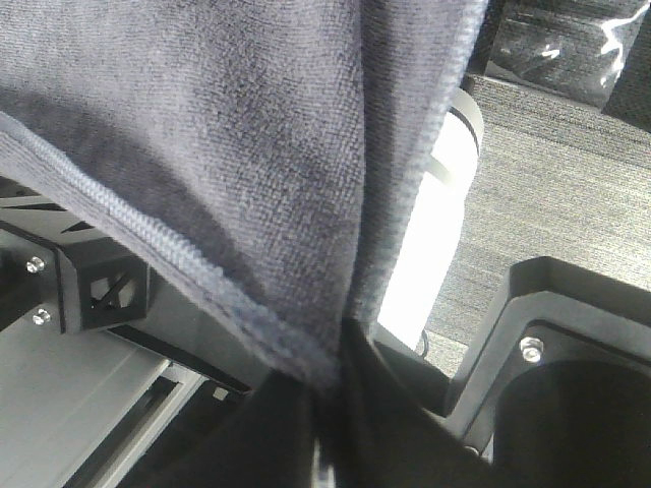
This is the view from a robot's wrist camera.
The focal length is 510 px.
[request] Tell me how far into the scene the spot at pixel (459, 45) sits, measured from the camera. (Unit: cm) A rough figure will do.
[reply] It's roughly 15 cm from the lens.
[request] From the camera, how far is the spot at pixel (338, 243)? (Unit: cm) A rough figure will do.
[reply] 13 cm from the camera.
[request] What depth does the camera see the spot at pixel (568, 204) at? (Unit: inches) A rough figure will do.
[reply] The depth is 37 in.
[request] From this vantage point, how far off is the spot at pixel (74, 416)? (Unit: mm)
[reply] Around 334 mm.
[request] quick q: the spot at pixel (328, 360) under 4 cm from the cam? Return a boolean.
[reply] False
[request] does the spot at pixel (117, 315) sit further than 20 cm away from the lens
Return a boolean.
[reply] True
